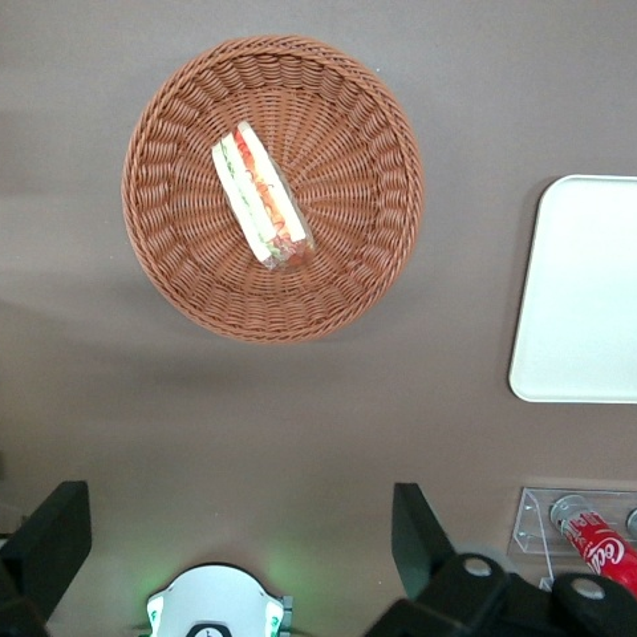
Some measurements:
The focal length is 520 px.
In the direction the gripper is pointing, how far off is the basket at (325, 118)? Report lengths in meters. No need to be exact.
0.40 m.
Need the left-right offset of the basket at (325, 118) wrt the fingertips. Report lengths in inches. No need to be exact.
2 in right or so.
